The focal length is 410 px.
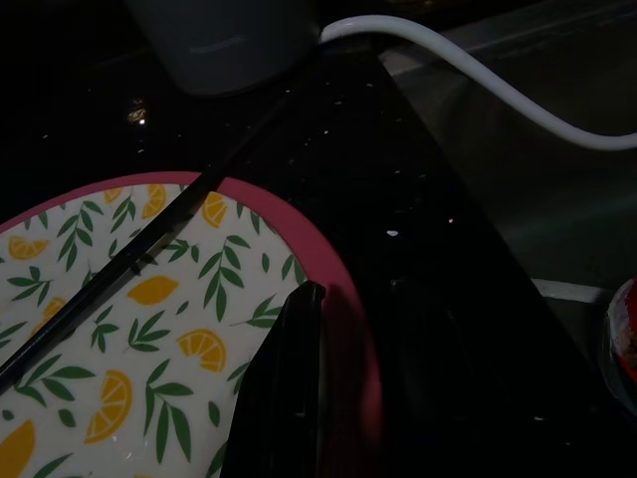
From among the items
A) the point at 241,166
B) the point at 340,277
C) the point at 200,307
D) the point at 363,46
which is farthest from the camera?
the point at 363,46

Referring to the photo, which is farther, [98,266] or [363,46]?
[363,46]

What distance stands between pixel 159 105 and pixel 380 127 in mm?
162

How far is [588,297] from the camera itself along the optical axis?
0.337 m

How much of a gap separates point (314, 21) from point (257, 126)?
0.095 m

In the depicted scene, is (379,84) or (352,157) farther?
(379,84)

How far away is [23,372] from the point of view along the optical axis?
148 mm

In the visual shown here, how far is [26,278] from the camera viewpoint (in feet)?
0.581

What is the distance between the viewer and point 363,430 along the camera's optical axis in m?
0.092

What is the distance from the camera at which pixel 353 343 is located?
4.15 inches

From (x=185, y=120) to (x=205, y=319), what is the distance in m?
0.162

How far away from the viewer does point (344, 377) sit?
100 millimetres

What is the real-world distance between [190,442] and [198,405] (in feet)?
0.034

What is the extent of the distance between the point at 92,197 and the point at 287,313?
0.469 feet

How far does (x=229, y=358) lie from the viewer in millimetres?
133

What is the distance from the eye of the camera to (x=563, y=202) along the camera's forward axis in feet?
1.243

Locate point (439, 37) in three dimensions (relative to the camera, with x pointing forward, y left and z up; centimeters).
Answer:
(27.4, -7.9, 13.6)

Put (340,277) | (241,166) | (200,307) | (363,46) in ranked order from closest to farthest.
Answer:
(340,277) < (200,307) < (241,166) < (363,46)

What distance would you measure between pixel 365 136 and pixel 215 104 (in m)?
0.113

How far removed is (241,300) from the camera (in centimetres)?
14.5

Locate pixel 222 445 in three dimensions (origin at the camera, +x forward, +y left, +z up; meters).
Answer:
(0.118, 0.029, -0.060)

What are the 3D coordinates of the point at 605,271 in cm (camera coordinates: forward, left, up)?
(35.8, -25.1, -2.9)
